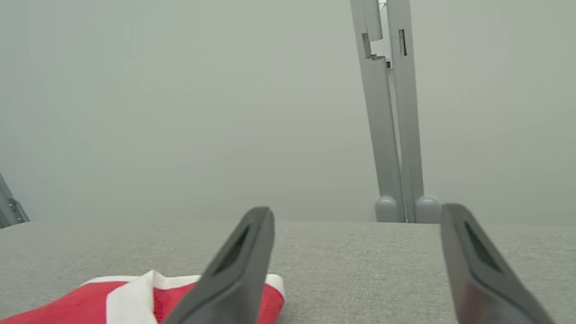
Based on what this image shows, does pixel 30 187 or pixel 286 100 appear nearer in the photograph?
pixel 286 100

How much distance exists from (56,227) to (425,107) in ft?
1.680

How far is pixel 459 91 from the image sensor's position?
561mm

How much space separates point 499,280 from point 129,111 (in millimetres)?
848

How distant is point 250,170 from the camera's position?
779 mm

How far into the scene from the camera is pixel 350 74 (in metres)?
0.621

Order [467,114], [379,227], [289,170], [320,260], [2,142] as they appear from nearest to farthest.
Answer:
1. [320,260]
2. [379,227]
3. [467,114]
4. [289,170]
5. [2,142]

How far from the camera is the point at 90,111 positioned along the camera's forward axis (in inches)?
35.01

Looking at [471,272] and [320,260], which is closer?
[471,272]

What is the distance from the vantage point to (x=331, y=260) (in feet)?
1.099

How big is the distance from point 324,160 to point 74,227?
0.368 metres

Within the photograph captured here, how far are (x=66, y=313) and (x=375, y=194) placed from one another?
510 mm

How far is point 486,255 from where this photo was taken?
0.084m

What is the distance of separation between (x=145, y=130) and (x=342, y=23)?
17.89 inches

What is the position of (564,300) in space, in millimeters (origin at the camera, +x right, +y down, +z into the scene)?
(172, 87, 237)

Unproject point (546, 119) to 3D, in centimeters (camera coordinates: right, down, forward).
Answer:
(34.4, -5.7, 52.3)

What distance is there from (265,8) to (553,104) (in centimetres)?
42.6

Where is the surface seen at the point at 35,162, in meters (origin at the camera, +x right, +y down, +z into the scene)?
(-0.580, 0.002, 1.043)

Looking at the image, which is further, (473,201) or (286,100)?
(286,100)

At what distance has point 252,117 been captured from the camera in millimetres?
728

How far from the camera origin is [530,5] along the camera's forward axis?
1.583 feet

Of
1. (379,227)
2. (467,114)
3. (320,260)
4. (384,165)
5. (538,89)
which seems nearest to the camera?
(320,260)

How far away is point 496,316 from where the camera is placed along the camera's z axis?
0.070m
